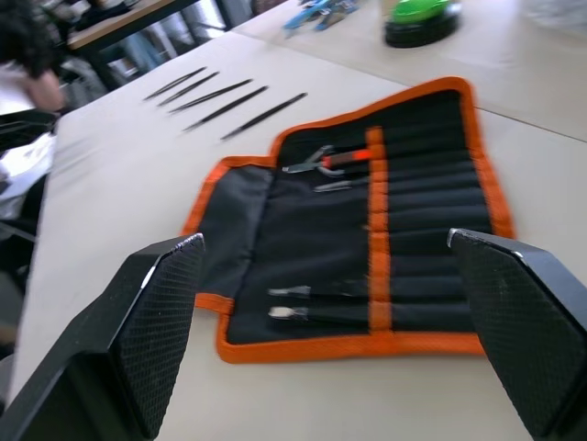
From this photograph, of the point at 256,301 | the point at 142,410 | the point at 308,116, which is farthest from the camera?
the point at 308,116

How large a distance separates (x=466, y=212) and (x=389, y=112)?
4.44 inches

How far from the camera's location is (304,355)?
177 millimetres

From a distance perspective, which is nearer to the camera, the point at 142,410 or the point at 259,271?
the point at 142,410

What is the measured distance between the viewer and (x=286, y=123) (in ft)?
1.193

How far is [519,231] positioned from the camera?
176 millimetres

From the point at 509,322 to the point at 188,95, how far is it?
1.783 ft

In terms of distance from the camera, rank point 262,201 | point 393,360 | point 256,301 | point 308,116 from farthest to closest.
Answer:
point 308,116 > point 262,201 > point 256,301 > point 393,360

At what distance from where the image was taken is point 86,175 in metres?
0.454

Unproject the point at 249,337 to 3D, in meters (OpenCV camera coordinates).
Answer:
(-0.023, 0.065, 0.195)

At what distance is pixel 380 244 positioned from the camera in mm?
203

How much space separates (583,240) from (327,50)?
0.389 m

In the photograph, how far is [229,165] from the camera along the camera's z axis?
0.308 metres

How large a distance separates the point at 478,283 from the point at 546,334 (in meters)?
0.025

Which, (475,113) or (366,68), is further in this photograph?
(366,68)

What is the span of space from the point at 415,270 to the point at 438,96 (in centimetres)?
14.3

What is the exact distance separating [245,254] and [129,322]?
179 mm

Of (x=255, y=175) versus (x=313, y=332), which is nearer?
(x=313, y=332)

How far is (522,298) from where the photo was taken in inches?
2.76

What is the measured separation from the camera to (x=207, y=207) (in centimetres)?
27.1

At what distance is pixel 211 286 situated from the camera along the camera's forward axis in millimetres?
223

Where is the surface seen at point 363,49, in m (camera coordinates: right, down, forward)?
(0.086, -0.201, 0.426)

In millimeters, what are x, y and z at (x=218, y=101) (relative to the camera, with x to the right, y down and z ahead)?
(-96, -153, 474)
